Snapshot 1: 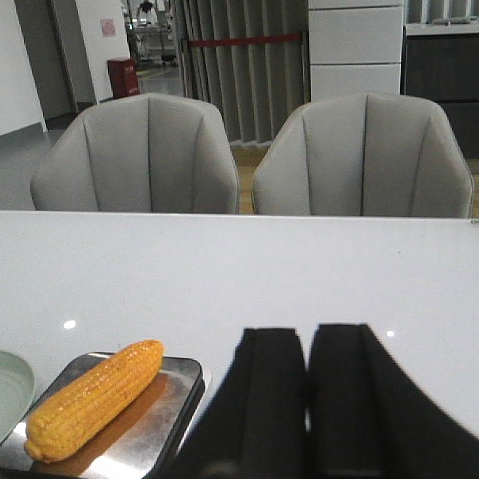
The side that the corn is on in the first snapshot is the left.
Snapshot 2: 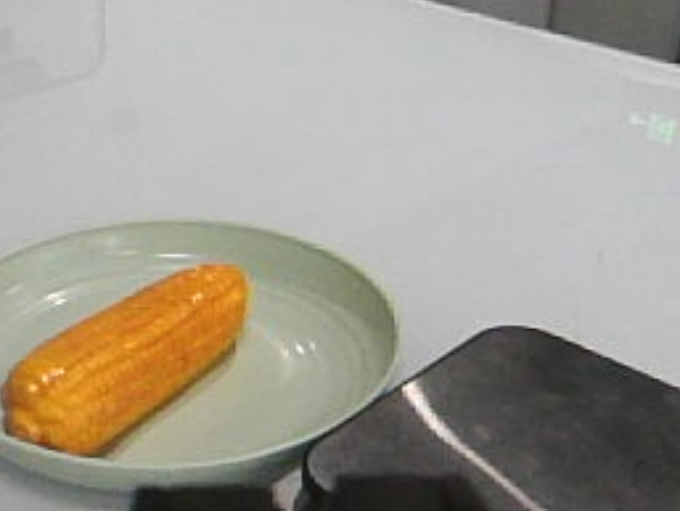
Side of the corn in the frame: left.
